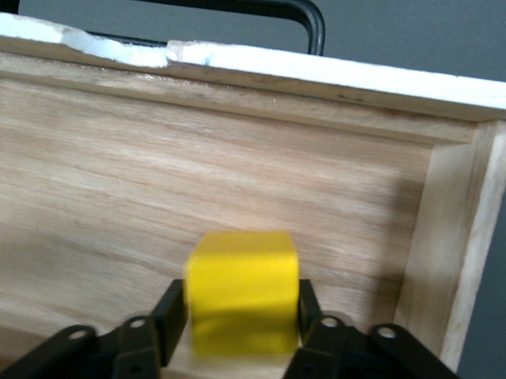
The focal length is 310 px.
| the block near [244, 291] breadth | 0.050 m |
